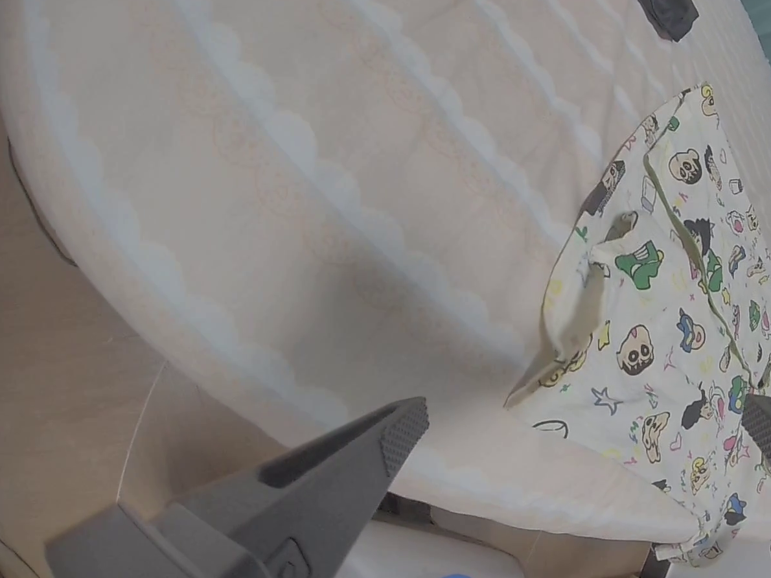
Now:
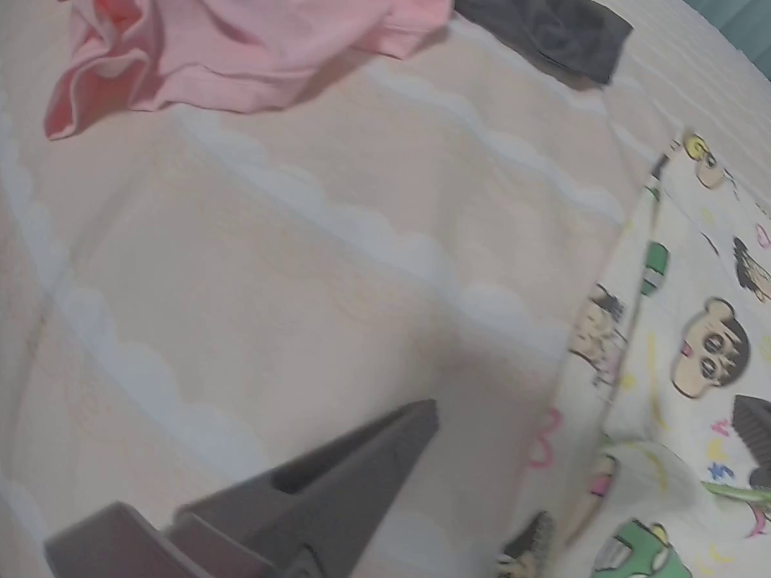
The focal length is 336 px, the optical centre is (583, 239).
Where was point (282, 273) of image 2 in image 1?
[569, 46]
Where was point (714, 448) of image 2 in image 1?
[677, 198]
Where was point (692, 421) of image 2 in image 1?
[672, 181]
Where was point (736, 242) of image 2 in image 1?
[708, 147]
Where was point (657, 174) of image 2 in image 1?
[683, 94]
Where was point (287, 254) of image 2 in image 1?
[571, 42]
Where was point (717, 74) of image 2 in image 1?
[738, 66]
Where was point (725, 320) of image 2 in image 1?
[694, 161]
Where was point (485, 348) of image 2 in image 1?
[619, 107]
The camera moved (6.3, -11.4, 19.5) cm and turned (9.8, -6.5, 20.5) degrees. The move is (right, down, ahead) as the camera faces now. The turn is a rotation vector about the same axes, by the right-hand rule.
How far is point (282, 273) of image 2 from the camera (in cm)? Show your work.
Match in image 1: (569, 46)
Lens distortion: too large to triangulate
Estimated depth ≈ 8.0 cm
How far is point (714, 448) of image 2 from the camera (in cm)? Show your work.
Match in image 1: (677, 198)
Lens distortion: too large to triangulate
Estimated depth ≈ 12.5 cm
